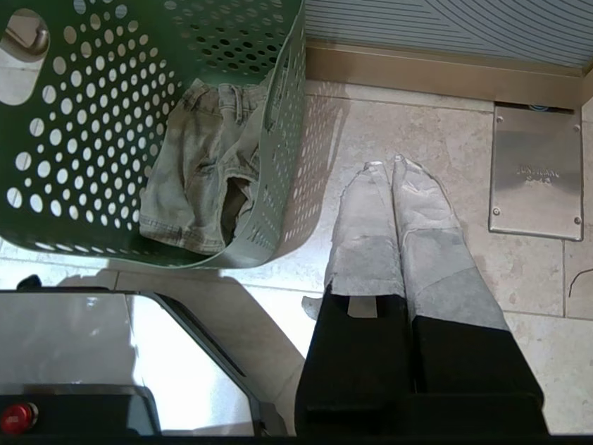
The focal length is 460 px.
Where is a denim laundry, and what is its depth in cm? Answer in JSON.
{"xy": [198, 195], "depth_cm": 71.1}
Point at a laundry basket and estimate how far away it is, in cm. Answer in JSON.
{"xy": [167, 10], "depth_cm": 65.6}
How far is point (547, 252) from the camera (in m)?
0.739
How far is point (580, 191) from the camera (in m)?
0.763
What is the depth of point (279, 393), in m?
0.688
